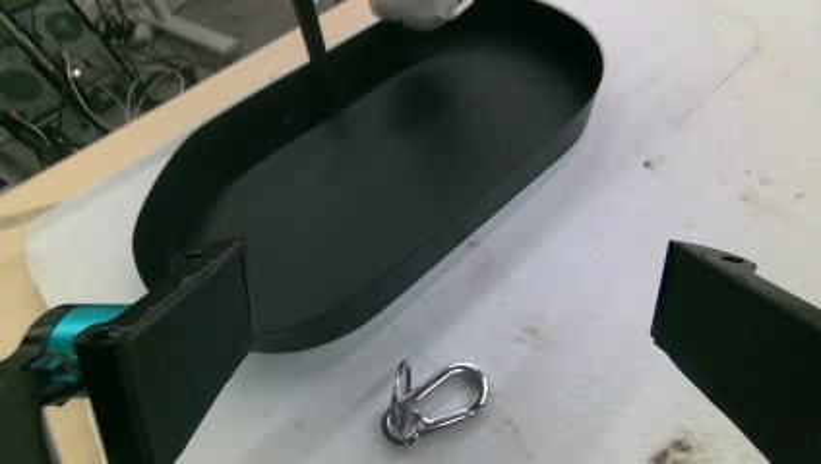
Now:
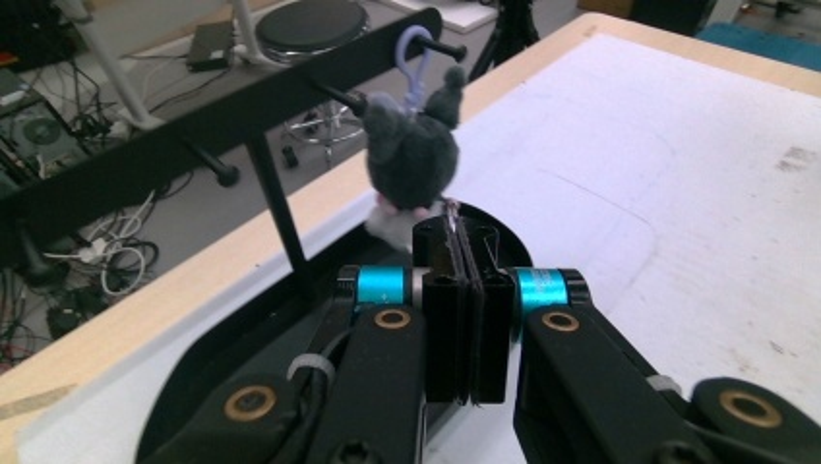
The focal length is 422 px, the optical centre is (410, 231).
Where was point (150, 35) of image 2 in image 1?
out of view
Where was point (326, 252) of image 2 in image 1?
[349, 44]
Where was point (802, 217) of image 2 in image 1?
out of view
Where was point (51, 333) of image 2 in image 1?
hidden
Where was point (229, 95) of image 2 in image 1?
out of view
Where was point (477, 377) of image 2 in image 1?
on the gripper
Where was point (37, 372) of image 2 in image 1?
[47, 184]
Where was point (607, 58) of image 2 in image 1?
out of view
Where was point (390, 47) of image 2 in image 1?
out of view
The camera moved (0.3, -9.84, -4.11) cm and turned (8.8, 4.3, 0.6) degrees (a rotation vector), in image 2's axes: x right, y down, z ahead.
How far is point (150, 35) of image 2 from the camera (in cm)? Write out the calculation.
In image 1: out of view, so can't triangulate
Depth ≈ 151.1 cm
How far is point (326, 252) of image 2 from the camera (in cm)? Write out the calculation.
In image 1: (349, 44)
Lens distortion: small
Corrected for the turn = (349, 44) rotated by (-8.8, -4.3, -0.6) degrees = (319, 116)
Disparity in y = 116 − 252 = -136 px
Pixels from centre = 116 − 231 = -115 px
Depth = (focal length × move down − pixels from centre × move ahead) / disparity = (422 × (-9.84) − (-115) × (-4.11)) / (-136) = (-4152.48 − 472.65) / (-136) = -4625.13 / (-136) = 34.0 cm
